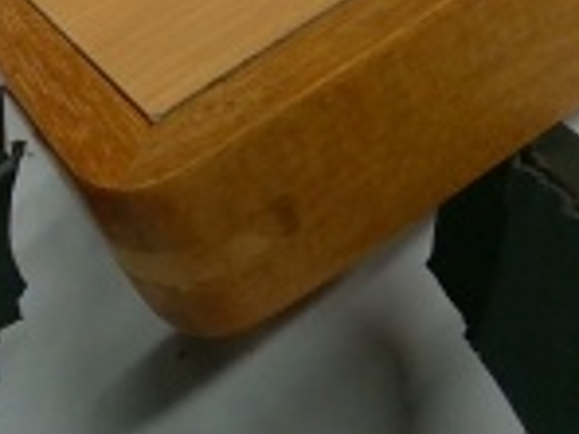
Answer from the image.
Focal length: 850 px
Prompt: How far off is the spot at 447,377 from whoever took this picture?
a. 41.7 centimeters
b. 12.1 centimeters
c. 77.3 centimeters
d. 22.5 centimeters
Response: b

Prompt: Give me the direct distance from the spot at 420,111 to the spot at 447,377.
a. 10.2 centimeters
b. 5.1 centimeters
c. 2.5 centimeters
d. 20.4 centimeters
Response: b

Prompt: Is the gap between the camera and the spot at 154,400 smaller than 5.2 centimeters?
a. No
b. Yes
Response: a

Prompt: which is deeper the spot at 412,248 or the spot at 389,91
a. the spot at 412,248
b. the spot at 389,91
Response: a

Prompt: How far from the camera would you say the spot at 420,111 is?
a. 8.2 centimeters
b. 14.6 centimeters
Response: a

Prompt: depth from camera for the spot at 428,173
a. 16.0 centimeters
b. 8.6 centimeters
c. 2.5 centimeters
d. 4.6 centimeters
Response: b

